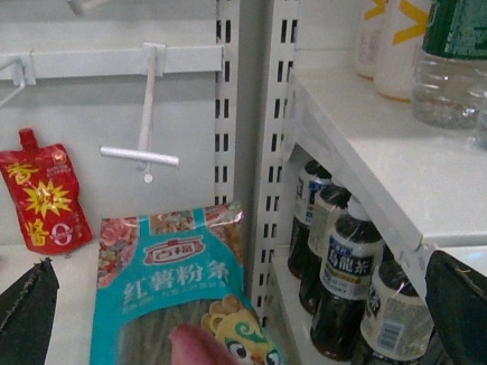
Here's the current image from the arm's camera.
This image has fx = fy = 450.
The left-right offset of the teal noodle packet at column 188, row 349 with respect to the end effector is 15 millimeters left.
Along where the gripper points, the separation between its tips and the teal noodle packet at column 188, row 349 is 203 millimeters.
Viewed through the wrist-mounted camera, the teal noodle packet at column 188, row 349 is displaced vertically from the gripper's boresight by 276 millimeters down.
